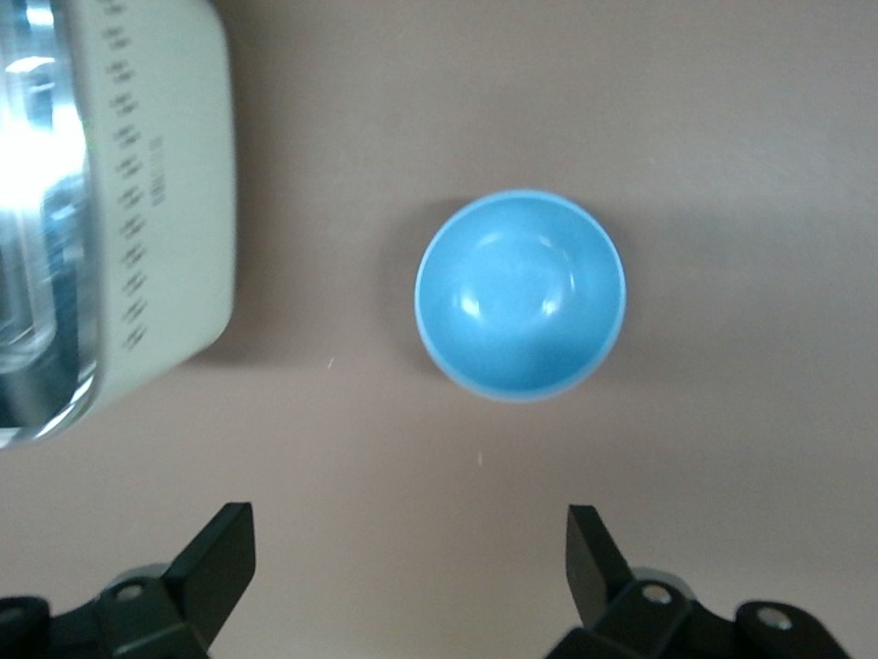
you're the gripper. is the blue bowl at pixel (519, 287) less than 20 cm from your fingertips?
[1] No
[2] Yes
[1]
